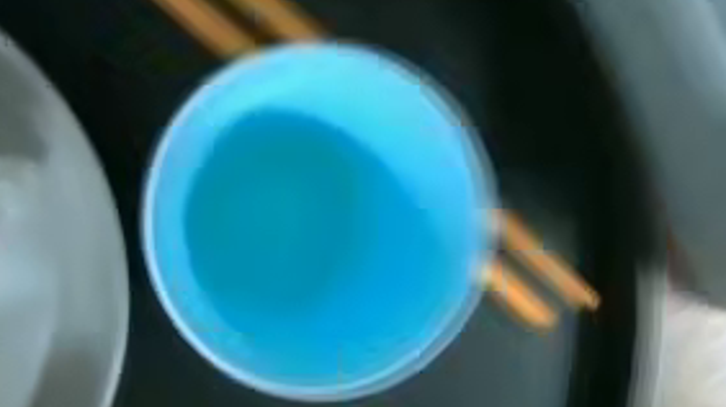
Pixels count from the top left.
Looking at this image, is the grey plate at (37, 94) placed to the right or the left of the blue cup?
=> left
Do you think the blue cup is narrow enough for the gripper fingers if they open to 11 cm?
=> yes
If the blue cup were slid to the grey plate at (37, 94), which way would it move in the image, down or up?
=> up
